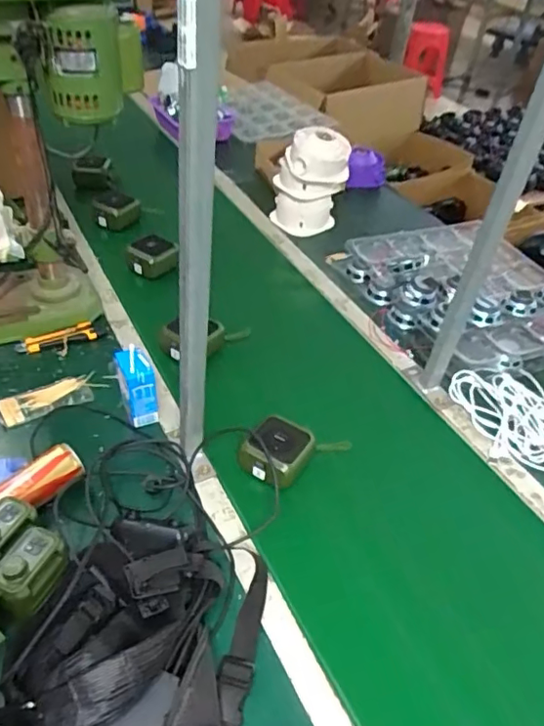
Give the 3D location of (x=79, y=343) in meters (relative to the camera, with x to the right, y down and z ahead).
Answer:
(-0.357, -0.034, 1.015)

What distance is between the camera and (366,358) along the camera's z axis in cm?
111.7

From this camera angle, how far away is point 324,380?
3.701 ft

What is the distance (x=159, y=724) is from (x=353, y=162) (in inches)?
56.38

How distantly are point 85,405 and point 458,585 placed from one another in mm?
727

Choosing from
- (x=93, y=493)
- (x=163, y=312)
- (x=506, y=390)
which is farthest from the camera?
(x=163, y=312)

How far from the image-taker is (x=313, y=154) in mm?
1274

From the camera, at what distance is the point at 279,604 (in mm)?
665

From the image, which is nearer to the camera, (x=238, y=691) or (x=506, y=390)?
(x=238, y=691)

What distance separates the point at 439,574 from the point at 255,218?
929 millimetres

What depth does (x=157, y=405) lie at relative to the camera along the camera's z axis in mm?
867

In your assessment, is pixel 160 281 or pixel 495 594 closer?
pixel 495 594

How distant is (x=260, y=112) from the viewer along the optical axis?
78.55 inches

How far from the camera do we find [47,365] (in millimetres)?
980

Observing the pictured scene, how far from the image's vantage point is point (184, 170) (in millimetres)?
545

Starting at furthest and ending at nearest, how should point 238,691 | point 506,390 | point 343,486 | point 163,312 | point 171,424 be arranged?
point 163,312 → point 343,486 → point 506,390 → point 171,424 → point 238,691

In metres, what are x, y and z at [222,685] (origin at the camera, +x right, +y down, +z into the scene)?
(-0.054, 0.355, 0.572)

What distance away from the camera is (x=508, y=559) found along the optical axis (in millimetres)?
948

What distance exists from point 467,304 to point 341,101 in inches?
73.82

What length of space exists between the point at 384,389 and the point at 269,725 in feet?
2.19

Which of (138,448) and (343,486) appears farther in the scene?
(343,486)

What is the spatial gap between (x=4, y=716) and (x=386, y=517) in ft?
2.52

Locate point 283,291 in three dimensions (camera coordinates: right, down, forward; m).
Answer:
(0.022, -0.150, 1.248)
